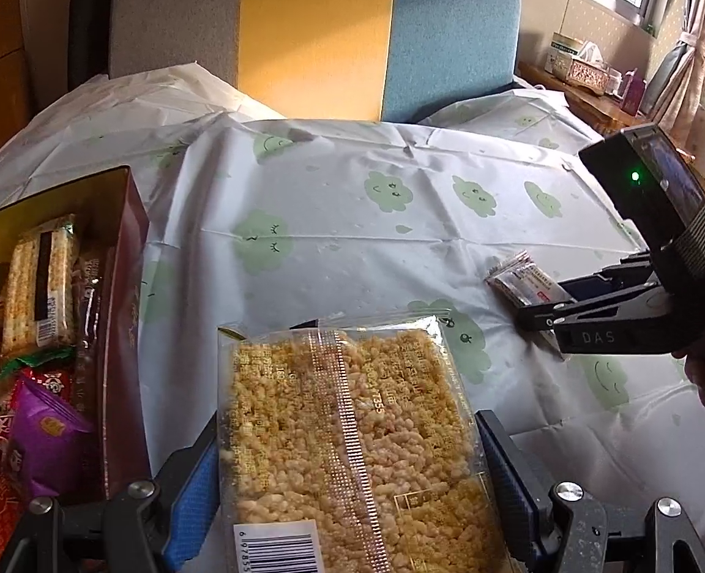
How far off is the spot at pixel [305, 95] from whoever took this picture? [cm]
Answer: ~88.0 centimetres
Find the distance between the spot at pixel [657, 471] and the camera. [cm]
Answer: ~16.7 centimetres
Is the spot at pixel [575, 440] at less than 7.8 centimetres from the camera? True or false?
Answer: False
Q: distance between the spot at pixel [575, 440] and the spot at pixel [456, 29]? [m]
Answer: ~1.008 metres
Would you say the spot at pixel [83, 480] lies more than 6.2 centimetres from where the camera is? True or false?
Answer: True
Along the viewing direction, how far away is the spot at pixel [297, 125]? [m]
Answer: ~0.414 metres
